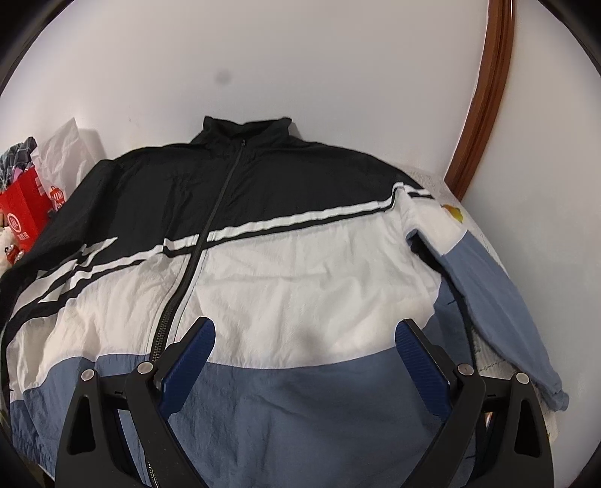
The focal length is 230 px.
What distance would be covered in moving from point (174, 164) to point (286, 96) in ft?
0.90

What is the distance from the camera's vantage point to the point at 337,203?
0.35 metres

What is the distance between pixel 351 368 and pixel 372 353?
0.085ft

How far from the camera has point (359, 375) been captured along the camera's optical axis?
177 mm

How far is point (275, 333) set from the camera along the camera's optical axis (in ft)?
0.65

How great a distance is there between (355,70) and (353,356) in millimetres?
517

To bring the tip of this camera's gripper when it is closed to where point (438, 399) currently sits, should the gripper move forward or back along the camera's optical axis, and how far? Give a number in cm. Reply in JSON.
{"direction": "back", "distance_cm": 6.7}

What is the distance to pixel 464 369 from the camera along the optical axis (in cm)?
6.5

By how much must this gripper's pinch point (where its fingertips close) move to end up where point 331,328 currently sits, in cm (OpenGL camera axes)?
(2.1, -3.0, -7.9)

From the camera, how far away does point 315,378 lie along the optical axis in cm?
17.3

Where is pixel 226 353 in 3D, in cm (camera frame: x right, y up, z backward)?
(-6.7, -8.3, -17.7)

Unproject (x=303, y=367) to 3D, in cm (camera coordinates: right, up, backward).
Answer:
(-0.3, -9.3, -18.1)

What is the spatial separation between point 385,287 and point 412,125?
17.33 inches

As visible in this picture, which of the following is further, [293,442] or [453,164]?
[453,164]

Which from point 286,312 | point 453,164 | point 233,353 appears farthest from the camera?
point 453,164

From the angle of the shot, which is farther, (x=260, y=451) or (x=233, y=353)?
(x=233, y=353)

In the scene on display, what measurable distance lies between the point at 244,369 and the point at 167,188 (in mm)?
317

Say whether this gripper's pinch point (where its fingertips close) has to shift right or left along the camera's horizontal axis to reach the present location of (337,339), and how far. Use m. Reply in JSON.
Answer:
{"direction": "right", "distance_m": 0.027}

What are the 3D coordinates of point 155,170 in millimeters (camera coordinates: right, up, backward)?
(-288, 161, -357)

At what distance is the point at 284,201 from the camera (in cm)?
34.1

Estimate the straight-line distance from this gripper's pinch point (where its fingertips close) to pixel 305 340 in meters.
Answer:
0.08

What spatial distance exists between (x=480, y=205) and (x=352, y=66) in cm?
44.7

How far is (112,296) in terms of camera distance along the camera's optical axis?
0.597 feet

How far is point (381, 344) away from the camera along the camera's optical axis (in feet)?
0.65

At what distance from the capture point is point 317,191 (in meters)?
0.37

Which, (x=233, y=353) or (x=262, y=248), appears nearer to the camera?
(x=233, y=353)

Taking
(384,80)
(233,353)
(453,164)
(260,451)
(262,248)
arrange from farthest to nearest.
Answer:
(453,164) → (384,80) → (262,248) → (233,353) → (260,451)
